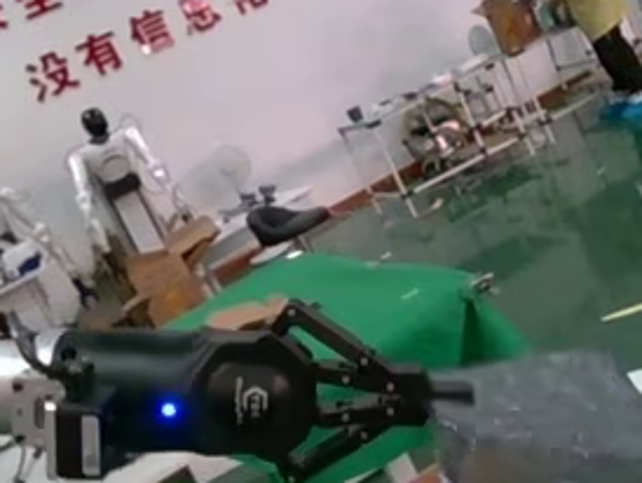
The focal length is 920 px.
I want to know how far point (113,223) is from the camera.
Approximately 539.7 cm.
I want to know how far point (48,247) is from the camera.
Approximately 527.0 cm.
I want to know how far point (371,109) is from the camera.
Approximately 620.2 cm.
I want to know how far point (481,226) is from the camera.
Approximately 494.8 cm.
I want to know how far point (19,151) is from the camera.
Approximately 577.5 cm.
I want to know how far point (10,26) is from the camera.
Approximately 571.0 cm.
